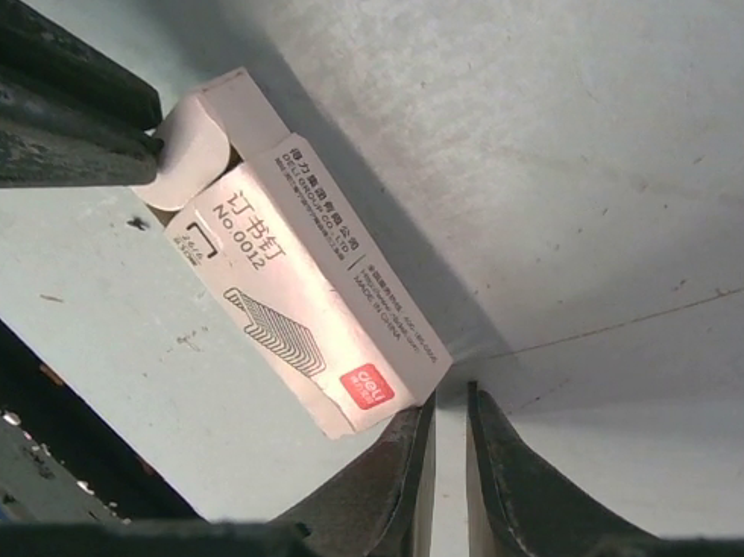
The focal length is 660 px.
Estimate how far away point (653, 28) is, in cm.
9.5
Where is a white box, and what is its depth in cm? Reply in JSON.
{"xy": [264, 229], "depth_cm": 11.4}
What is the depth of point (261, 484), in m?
0.197
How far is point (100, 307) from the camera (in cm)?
16.7
